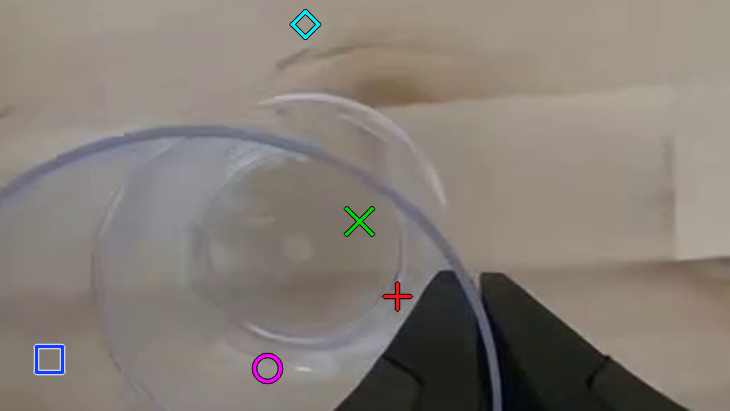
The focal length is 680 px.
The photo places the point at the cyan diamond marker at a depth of 16.5cm.
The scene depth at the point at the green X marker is 17.3cm.
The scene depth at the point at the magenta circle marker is 18.3cm.
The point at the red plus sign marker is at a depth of 17.6cm.
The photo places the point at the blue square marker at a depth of 18.8cm.
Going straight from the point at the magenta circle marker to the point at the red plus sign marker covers 3.9cm.
